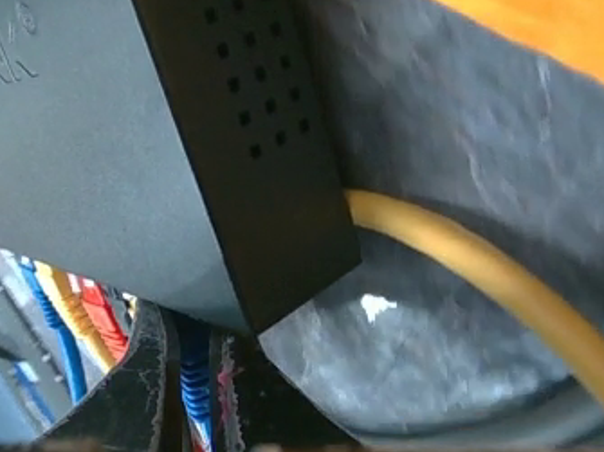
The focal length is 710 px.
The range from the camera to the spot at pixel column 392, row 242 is 12.2 cm.
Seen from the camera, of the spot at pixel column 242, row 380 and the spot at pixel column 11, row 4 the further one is the spot at pixel column 11, row 4.
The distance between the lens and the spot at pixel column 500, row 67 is 9.2 cm.
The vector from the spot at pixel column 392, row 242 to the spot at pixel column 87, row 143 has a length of 5.5 cm.
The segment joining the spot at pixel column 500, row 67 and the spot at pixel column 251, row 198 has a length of 3.8 cm.
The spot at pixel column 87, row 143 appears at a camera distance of 12.0 cm.
